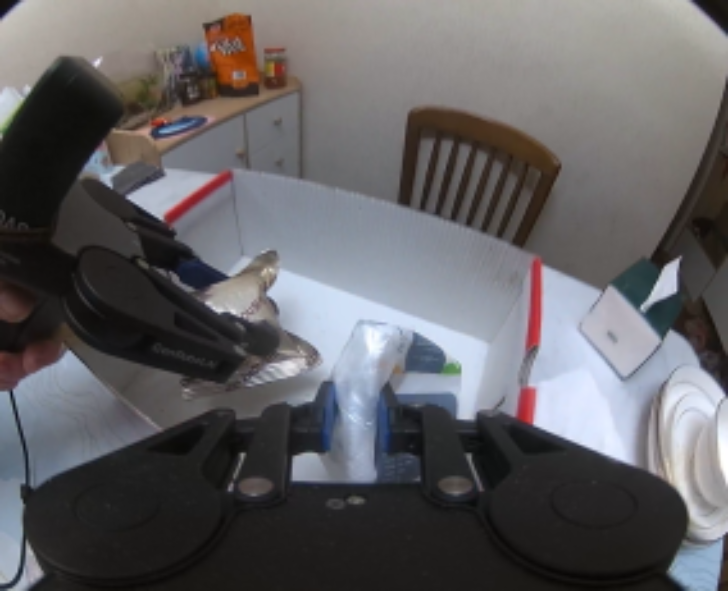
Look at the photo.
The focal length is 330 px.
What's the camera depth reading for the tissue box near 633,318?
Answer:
Somewhere near 25.5 centimetres.
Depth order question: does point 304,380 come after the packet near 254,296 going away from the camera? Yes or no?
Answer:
yes
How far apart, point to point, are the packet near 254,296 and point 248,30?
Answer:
Straight line: 85.2 centimetres.
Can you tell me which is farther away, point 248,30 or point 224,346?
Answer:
That's point 248,30.
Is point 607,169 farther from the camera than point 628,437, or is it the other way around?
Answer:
point 607,169
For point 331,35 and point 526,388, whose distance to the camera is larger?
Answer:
Point 331,35 is further.
